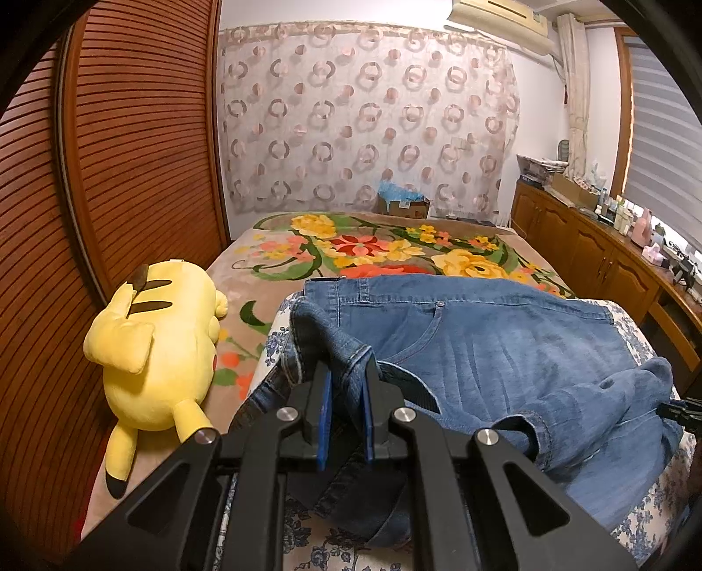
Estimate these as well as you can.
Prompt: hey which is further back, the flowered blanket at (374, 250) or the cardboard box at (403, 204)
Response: The cardboard box

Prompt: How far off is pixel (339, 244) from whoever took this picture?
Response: 109.2 cm

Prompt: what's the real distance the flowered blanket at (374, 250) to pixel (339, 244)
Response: 14.3 cm

